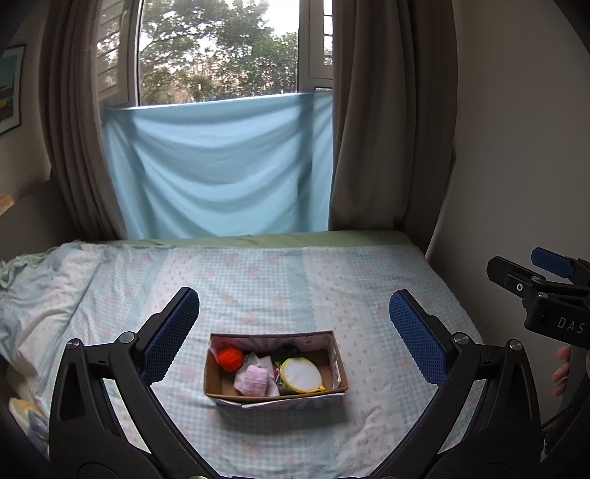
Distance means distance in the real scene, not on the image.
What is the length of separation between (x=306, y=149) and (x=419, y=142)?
542 mm

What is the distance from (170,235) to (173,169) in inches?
16.90

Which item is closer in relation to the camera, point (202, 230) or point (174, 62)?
point (174, 62)

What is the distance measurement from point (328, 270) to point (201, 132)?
85.9cm

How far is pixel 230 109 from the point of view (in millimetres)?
933

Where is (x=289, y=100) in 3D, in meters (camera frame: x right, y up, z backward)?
(-0.031, 0.585, -0.942)

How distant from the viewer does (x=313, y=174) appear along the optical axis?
114.7 cm

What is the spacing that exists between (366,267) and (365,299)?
15.9cm

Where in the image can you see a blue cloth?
(221, 166)

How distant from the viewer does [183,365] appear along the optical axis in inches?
19.40

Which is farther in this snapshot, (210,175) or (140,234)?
(140,234)

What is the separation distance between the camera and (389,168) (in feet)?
2.89

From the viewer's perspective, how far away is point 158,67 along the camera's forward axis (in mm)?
774

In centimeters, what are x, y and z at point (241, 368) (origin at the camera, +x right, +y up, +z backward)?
(-13.6, -35.7, -47.6)

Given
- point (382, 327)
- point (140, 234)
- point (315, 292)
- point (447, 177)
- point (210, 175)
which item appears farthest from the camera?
point (140, 234)

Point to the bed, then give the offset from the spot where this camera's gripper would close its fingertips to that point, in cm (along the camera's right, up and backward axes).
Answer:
[387,280], offset (34.2, -16.9, -65.4)

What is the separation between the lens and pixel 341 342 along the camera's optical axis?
58.8cm

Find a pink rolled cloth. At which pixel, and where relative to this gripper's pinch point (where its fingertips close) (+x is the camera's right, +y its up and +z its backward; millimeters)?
[255, 380], offset (-89, -305, -280)

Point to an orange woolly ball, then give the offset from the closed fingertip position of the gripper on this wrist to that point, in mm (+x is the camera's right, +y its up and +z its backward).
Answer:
(229, 356), offset (-164, -289, -347)

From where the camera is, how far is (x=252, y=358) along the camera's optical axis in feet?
1.64

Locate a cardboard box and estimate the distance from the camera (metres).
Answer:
(341,372), 0.433 metres

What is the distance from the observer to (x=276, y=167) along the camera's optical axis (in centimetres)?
110.3
